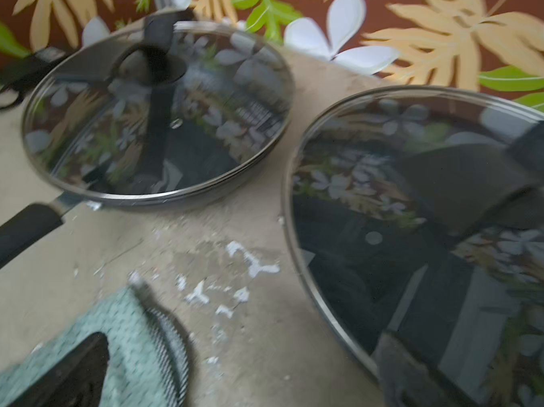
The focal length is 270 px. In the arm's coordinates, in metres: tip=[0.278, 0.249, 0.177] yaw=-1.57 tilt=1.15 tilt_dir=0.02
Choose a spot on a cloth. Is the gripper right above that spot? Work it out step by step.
Cloth: pixel (146, 377)
Where the gripper would land: (246, 395)
Offset right in the image ≈ -0.085 m
Offset up in the image ≈ 0.010 m
Image right, in the arm's axes = (cos(yaw), sin(yaw)) = (cos(-1.57), sin(-1.57)) = (0.001, -1.000)
Image up, in the arm's axes = (-sin(yaw), cos(yaw)) = (1.000, 0.001)
Move = offset right × image right + offset up × image up = -0.085 × (0.001, -1.000) + 0.010 × (1.000, 0.001) = (0.010, 0.085) m
New position = tip + move = (0.278, 0.249) + (0.010, 0.085) = (0.288, 0.334) m
Distance to move = √(0.010² + 0.085²) = 0.086 m
Lined up (within 0.02 m)? 0.086 ≥ 0.02, so no
